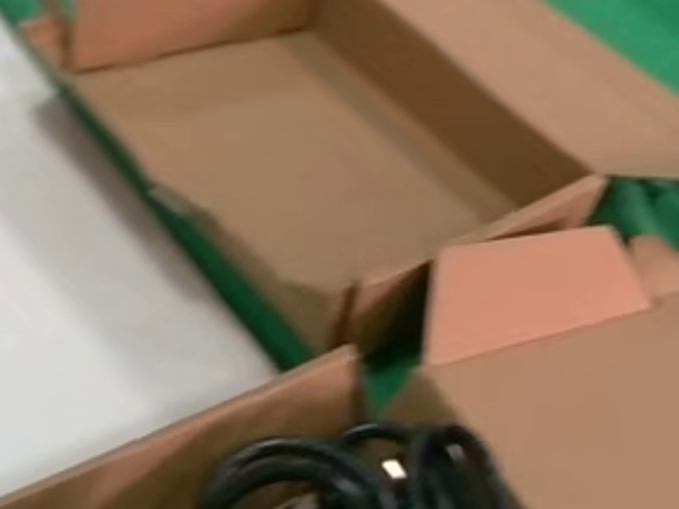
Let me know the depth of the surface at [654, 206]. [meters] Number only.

0.557

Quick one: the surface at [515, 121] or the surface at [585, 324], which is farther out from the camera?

surface at [515, 121]

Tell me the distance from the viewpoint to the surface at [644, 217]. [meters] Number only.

0.541

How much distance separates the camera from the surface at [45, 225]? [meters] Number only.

0.454

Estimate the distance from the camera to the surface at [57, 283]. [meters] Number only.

0.430

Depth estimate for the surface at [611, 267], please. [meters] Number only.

0.469

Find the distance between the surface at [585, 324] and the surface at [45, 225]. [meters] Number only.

0.265

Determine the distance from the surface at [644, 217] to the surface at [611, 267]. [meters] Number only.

0.088

